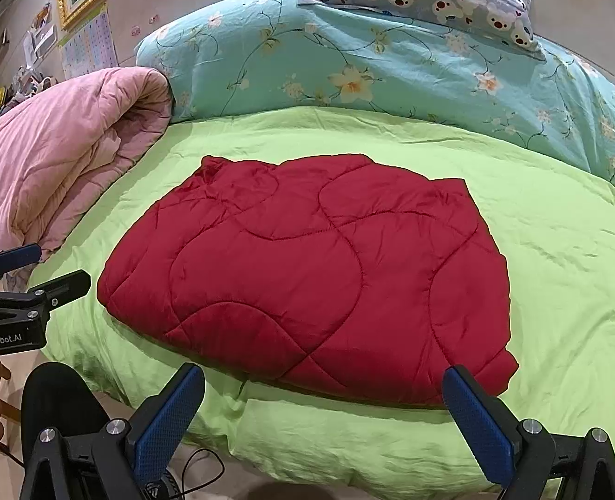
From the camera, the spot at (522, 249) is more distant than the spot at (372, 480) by 0.16 m.
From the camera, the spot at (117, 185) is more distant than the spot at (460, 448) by 0.48 m.
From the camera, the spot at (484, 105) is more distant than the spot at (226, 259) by 0.24 m.
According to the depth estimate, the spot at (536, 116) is 0.48 m from the camera.
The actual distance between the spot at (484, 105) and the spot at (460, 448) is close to 0.69 m.
